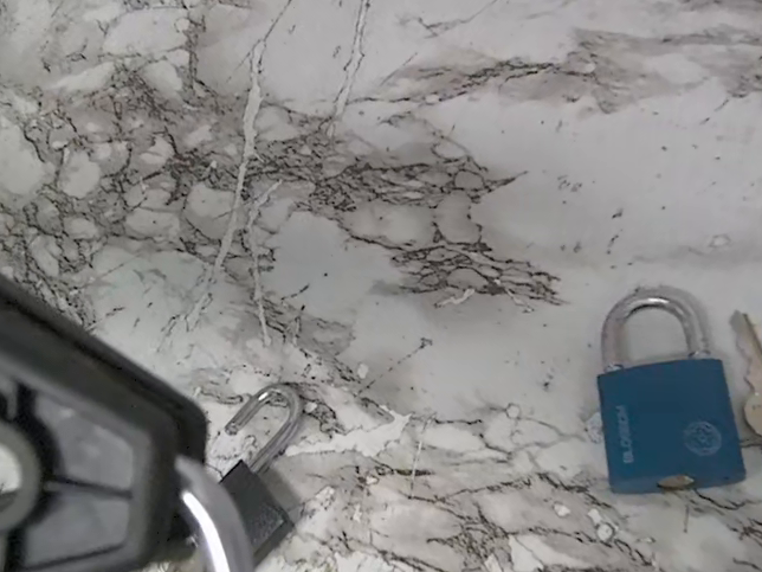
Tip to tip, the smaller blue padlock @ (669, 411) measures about 6.5 centimeters.
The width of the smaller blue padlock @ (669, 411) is 3.7 centimeters.
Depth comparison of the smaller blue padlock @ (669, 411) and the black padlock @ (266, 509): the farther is the black padlock.
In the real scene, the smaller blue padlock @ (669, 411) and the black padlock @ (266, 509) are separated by 13.5 centimeters, point to point.
